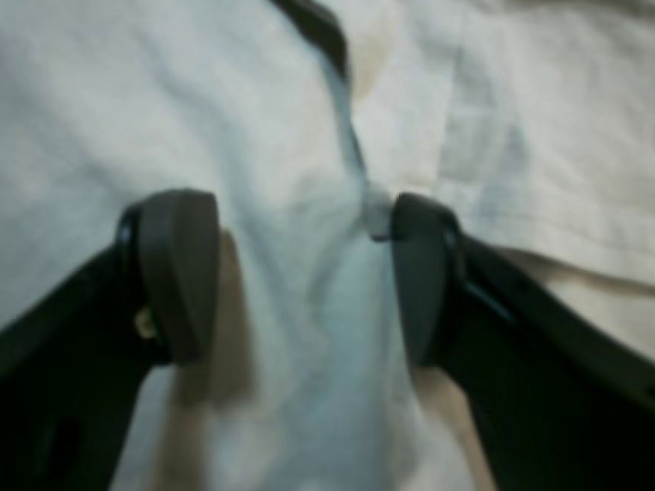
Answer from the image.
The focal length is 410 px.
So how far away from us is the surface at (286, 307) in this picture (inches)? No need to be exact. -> roughly 4 inches
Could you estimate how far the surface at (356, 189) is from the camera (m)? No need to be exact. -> roughly 0.12 metres
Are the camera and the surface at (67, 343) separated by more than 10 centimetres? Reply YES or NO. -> NO
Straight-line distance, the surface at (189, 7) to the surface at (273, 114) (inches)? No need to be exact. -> roughly 2 inches
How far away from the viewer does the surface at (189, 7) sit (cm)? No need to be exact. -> roughly 14 centimetres
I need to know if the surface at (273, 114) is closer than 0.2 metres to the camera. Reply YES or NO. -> YES
